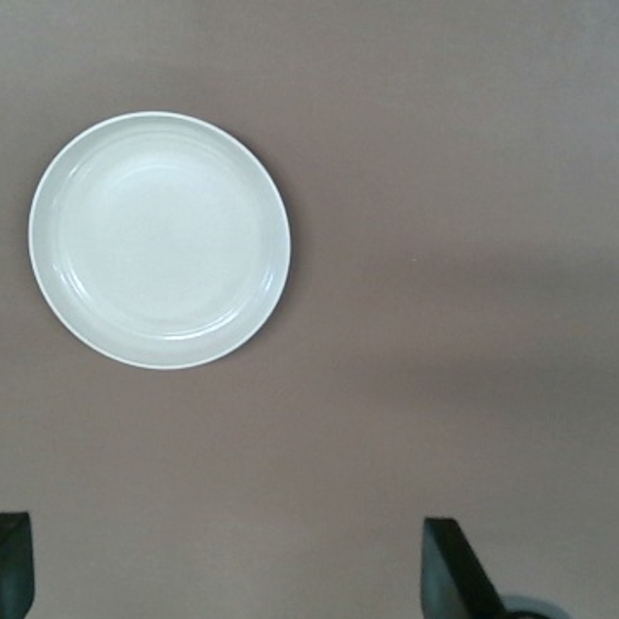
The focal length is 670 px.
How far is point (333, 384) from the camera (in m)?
0.559
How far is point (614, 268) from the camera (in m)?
0.529
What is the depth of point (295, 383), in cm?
55.9
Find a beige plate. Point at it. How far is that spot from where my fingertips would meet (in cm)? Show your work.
Where the fingertips would meet: pixel (233, 532), depth ≈ 16.4 cm
Beige plate: pixel (160, 240), depth ≈ 52.4 cm
Forward = object depth - fingertip depth = 52.4 - 16.4 = 36.0 cm
Right of the fingertips ≈ -8.1 cm
Down from the fingertips ≈ -9.9 cm
Distance = √(forward² + right² + down²) = √(36.0² + (-8.1)² + (-9.9)²) = 38.2 cm
